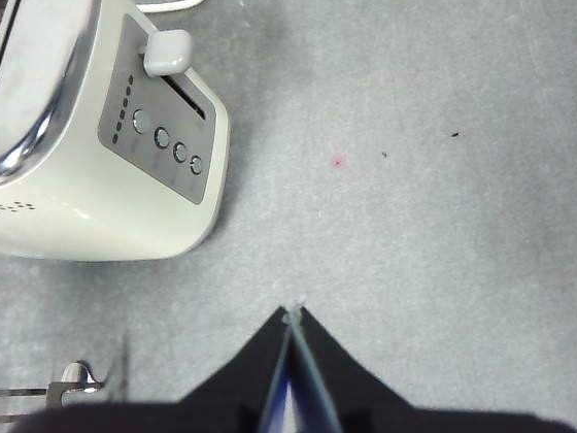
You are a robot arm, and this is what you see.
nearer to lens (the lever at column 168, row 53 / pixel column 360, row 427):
pixel column 360, row 427
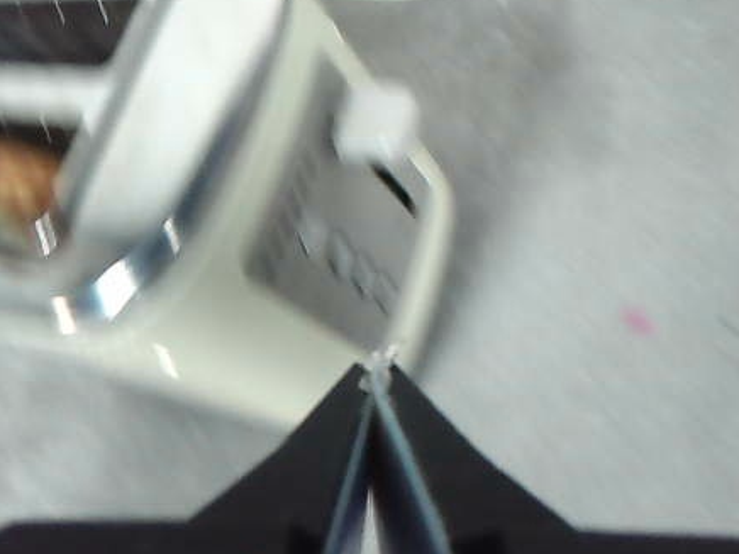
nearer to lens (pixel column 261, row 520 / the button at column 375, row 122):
pixel column 261, row 520
